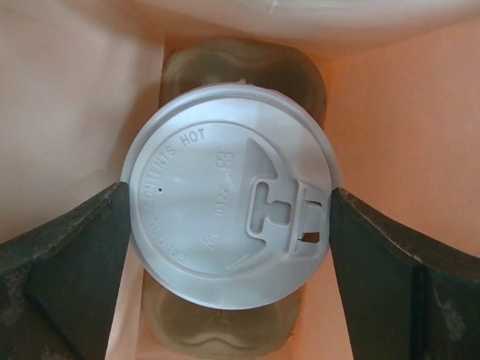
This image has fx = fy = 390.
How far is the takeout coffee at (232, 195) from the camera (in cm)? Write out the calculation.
Actual size ~ 8.3 cm
Endpoints: (212, 86), (253, 306)
Size in the image = sqrt((253 - 212)**2 + (306 - 86)**2) = 224 px
Depth = focal length * actual size / size in the image = 390 * 8.3 / 224 = 14.5 cm
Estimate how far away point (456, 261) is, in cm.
7.8
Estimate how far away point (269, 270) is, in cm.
14.3
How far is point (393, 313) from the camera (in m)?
0.086
